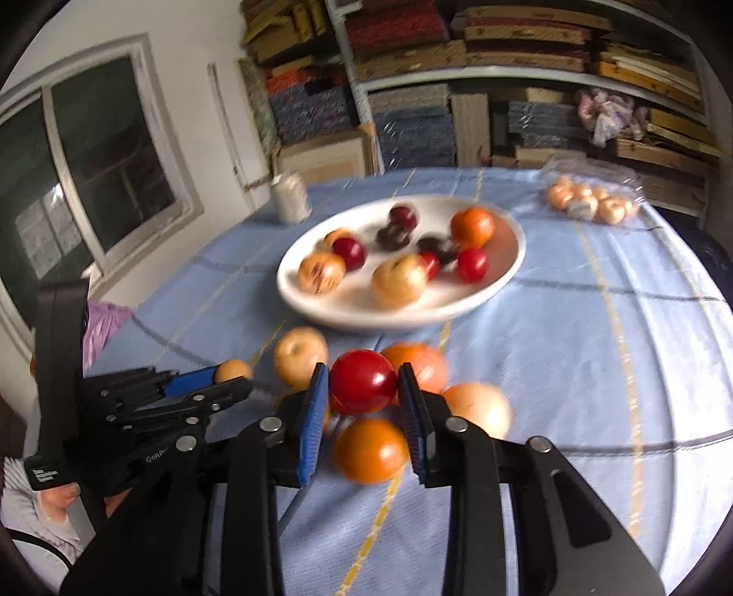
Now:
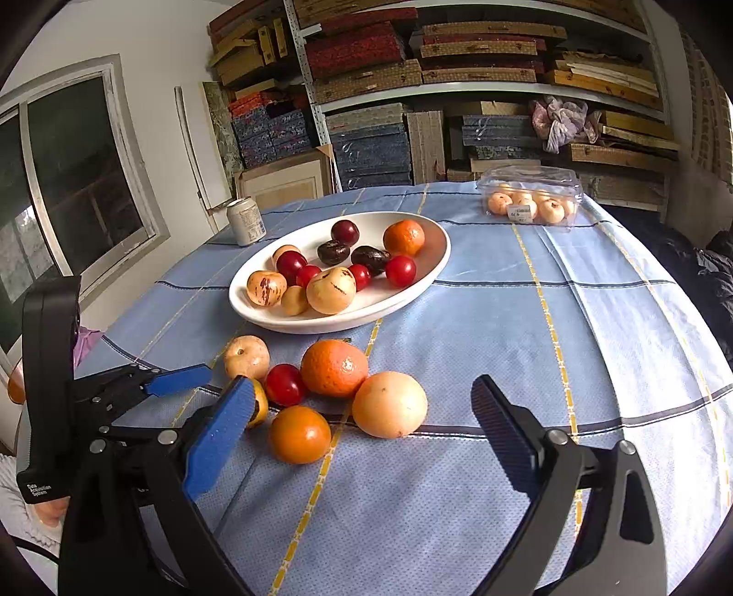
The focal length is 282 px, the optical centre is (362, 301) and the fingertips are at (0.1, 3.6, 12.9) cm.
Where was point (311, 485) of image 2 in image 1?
[378, 505]
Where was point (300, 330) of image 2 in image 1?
[361, 326]
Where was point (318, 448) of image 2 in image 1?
[391, 465]
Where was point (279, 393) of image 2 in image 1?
[344, 397]
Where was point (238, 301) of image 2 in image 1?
[287, 288]
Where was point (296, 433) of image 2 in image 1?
[367, 445]
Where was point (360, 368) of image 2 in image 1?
[438, 376]
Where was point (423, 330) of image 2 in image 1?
[496, 333]
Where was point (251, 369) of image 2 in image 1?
[308, 368]
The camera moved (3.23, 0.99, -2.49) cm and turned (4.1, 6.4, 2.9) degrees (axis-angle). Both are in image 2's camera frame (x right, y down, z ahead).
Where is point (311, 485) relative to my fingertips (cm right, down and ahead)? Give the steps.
Match in image 1: (378, 505)
Lens distortion: too large to triangulate
Depth by eye ≈ 14.6 cm
Right of the camera ≈ -3.1 cm
Down from the camera ≈ 11.4 cm
Offset = (right, down, depth) - fingertips = (-3.1, 11.4, 14.6) - (0.1, 3.6, 12.9) = (-3.2, 7.8, 1.7) cm
If I closed now, would that point be between the fingertips? no
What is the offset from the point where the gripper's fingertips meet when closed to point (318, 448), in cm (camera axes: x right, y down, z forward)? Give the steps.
Match in image 1: (391, 465)
Lens distortion: too large to triangulate
Depth by eye ≈ 14.7 cm
Right of the camera ≈ -2.6 cm
Down from the camera ≈ 8.5 cm
Offset = (right, down, depth) - fingertips = (-2.6, 8.5, 14.7) - (0.1, 3.6, 12.9) = (-2.7, 4.9, 1.8) cm
If I closed now, would that point be between the fingertips? no
